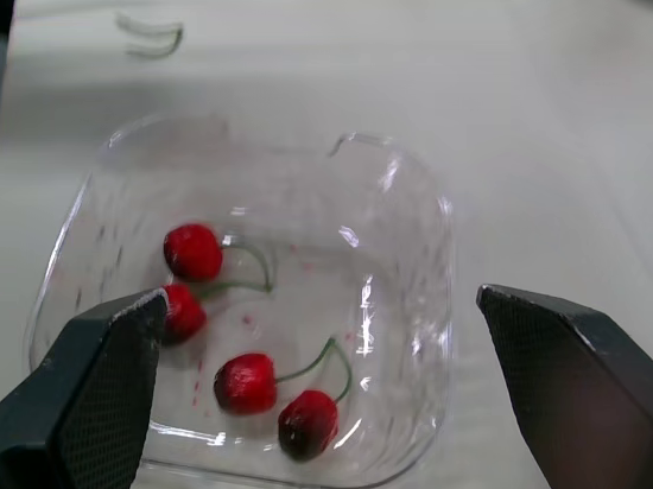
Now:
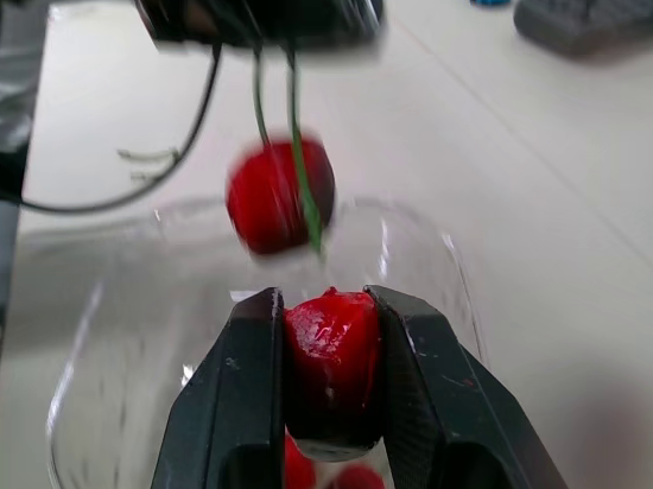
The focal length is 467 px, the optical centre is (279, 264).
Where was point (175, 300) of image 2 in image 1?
[160, 200]
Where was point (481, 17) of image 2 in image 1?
out of view
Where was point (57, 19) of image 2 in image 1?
out of view
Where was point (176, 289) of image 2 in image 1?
[163, 187]
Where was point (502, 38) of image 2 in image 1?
out of view
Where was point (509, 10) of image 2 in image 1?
out of view
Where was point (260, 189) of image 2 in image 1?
moved
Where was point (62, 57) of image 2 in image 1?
out of view
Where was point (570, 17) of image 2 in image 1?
out of view
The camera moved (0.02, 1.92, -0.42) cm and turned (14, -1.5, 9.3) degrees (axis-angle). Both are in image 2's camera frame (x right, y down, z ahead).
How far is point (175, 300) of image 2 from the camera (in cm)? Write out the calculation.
Same point in image 1: (160, 200)
Lens distortion: small
Corrected for the turn = (160, 200) rotated by (-14, 1.5, -9.3) degrees = (173, 333)
Parallax in y = 333 − 300 = 33 px
Pixels from centre = 333 − 264 = 69 px
Depth = (focal length × move down − pixels from centre × move ahead) ÷ parallax = (467 × 1.92 − 69 × (-0.42)) ÷ 33 = (896.64 − (-28.98)) ÷ 33 = 925.62 ÷ 33 = 28.0 cm
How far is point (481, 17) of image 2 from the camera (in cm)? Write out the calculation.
Same point in image 1: out of view, so can't triangulate
Estimated depth ≈ 50.5 cm
